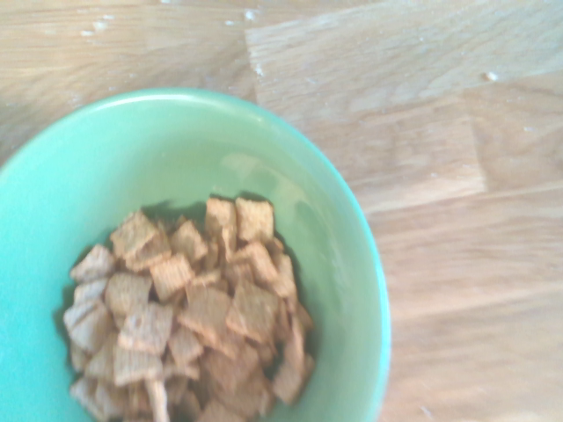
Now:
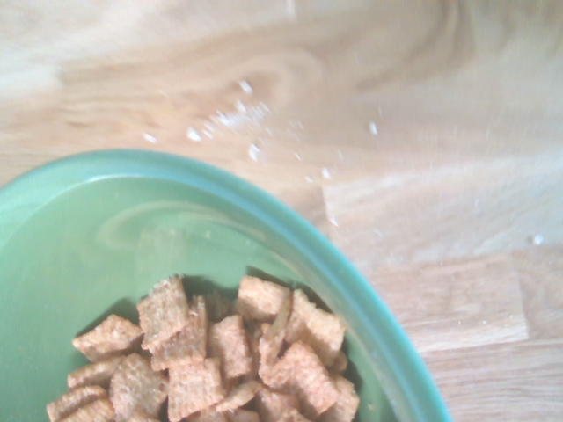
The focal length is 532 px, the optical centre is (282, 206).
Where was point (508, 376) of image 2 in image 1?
[462, 235]
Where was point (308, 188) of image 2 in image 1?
[228, 33]
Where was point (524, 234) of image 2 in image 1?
[477, 70]
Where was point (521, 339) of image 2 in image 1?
[477, 192]
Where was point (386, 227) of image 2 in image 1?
[320, 73]
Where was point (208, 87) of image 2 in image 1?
out of view
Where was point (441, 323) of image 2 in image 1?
[384, 179]
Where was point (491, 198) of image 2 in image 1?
[438, 31]
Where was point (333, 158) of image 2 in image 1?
out of view
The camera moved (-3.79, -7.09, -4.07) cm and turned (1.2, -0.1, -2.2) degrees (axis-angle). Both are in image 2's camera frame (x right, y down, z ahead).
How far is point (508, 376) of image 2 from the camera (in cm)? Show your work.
Match in image 1: (462, 235)
Lens distortion: small
With the camera's turn undone = (462, 235) rotated by (-1.2, 0.1, 2.2) degrees = (462, 253)
Shift in y = 253 - 376 = -123 px
Pixels from centre = 253 - 206 = 47 px
Depth = (focal length * move down - pixels from centre * move ahead) / shift = (532 * (-7.09) - 47 * (-4.07)) / (-123) = (-3771.88 - (-191.29)) / (-123) = -3580.59 / (-123) = 29.1 cm
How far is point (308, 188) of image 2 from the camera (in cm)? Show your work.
Match in image 1: (228, 33)
Lens distortion: small
With the camera's turn undone = (228, 33) rotated by (-1.2, 0.1, 2.2) degrees = (236, 43)
Shift in y = 43 - 188 = -145 px
Pixels from centre = 43 - 206 = -163 px
Depth = (focal length * move down - pixels from centre * move ahead) / shift = (532 * (-7.09) - (-163) * (-4.07)) / (-145) = (-3771.88 - 663.41) / (-145) = -4435.29 / (-145) = 30.6 cm
